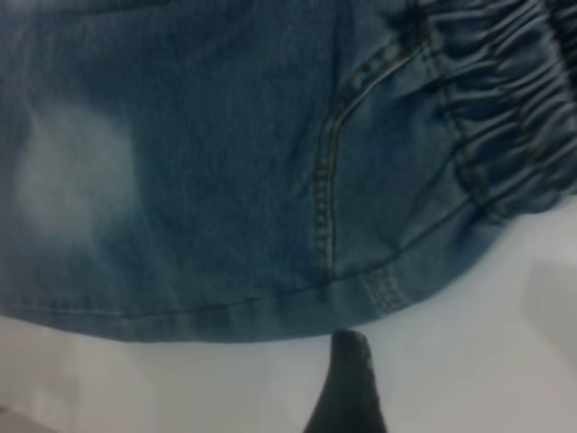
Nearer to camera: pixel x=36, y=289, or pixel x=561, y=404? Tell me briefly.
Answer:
Pixel x=561, y=404 is closer to the camera.
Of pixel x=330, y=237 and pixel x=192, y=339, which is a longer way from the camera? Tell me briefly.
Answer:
The more distant is pixel x=192, y=339.
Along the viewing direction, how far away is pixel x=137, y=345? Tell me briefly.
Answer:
Close to 350 mm.
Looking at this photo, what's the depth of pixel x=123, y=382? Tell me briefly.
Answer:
Looks like 360 mm.
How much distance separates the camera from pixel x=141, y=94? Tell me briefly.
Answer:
Somewhere near 320 mm.
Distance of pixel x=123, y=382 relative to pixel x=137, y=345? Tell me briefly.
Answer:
That's roughly 31 mm.
